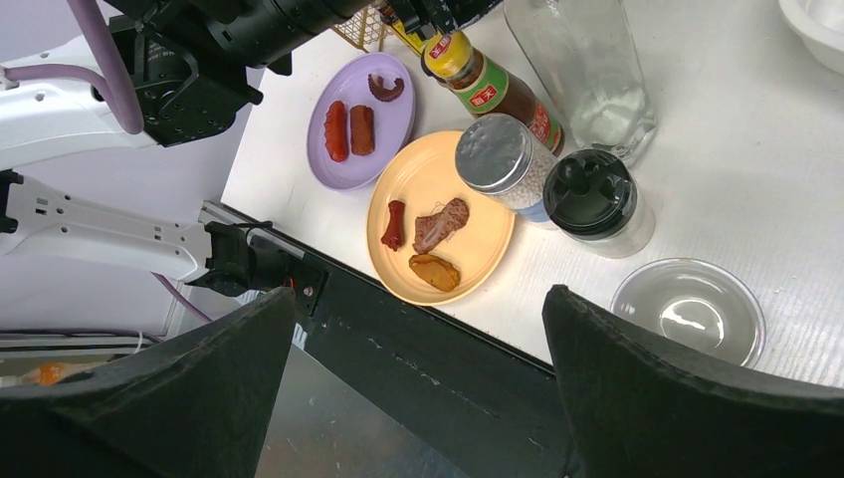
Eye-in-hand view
Q: Need the left-right offset of the silver-lidded can near (505, 163) wrt the fingertips.
A. 6 centimeters to the left
B. 6 centimeters to the right
A: B
Q: Report the depth value at the yellow plate near (420, 181).
A. 53 centimeters
B. 27 centimeters
C. 14 centimeters
A: A
Q: Along the direction of approach, how far does the silver-lidded can near (505, 163) lie ahead of the tips?
A. 9 centimeters
B. 15 centimeters
A: B
